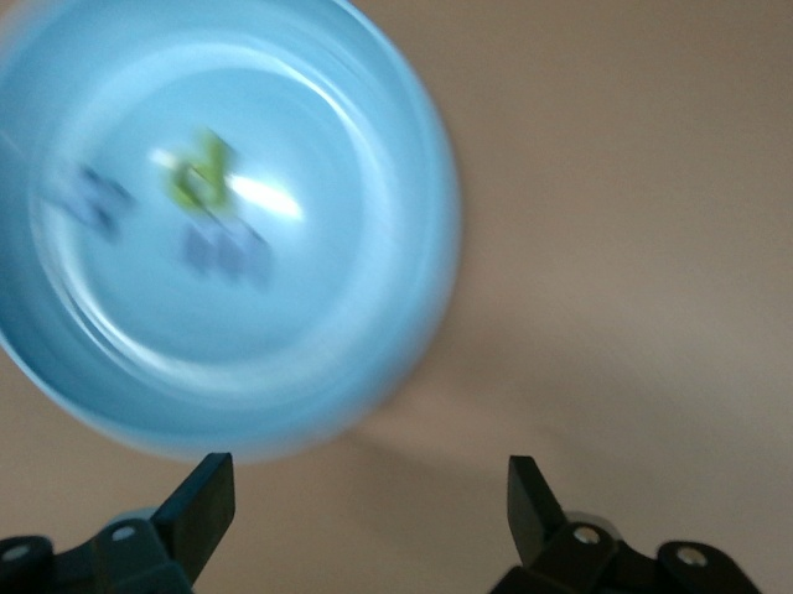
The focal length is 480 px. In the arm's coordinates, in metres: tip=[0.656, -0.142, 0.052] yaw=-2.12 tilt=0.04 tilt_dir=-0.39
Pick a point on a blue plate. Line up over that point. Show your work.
Blue plate: pixel (229, 215)
Spot straight below the gripper: (378, 433)
Error right in the picture ≈ -0.061 m
Error up in the picture ≈ 0.098 m
Picture right, in the arm's axes = (cos(yaw), sin(yaw)) = (cos(-2.12), sin(-2.12)) = (-0.522, -0.853)
Picture up, in the arm's axes = (-sin(yaw), cos(yaw)) = (0.853, -0.522)
Move = error right × picture right + error up × picture up = -0.061 × (-0.522, -0.853) + 0.098 × (0.853, -0.522) = (0.115, 0.001) m
Goal = tip + move = (0.656, -0.142) + (0.115, 0.001) = (0.771, -0.141) m
Length of the move = √(0.115² + 0.001²) = 0.115 m
Already lined up (within 0.02 m)? 0.115 ≥ 0.02, so no
